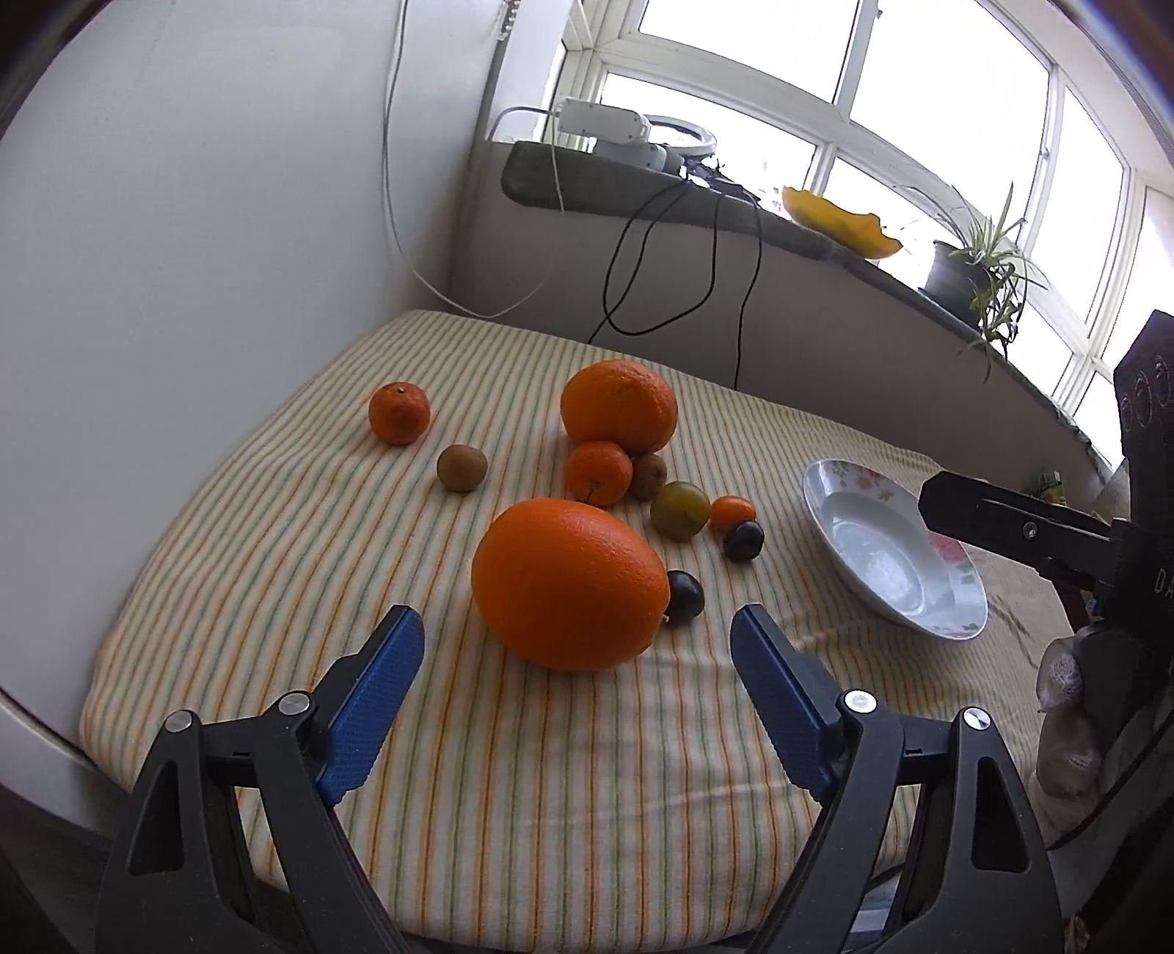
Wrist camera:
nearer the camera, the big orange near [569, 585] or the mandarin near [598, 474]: big orange
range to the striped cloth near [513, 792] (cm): 12.8
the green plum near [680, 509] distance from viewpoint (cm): 23.9
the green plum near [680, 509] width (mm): 33
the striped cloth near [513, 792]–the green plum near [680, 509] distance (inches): 6.4
